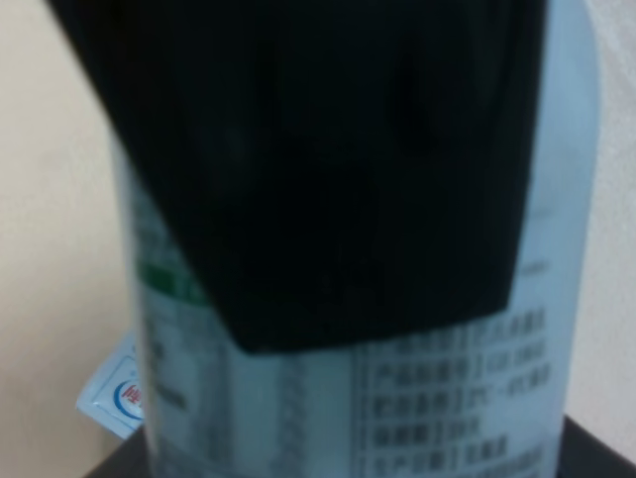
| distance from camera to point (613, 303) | 34.1cm |
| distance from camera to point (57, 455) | 27.3cm |
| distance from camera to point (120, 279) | 30.3cm |
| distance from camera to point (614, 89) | 39.7cm |
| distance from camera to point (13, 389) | 27.8cm |
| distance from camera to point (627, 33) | 41.7cm |
